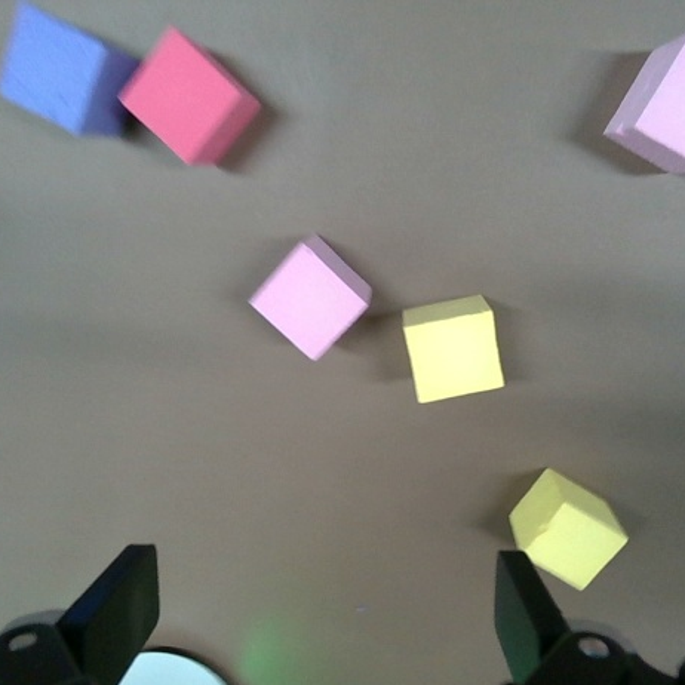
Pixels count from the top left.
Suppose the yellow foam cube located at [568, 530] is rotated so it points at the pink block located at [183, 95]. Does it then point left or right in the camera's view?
left
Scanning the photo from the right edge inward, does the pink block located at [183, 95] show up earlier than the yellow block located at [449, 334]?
no
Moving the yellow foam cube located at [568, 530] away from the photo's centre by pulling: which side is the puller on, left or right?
right
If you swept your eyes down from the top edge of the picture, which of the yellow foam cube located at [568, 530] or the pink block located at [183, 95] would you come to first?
the pink block
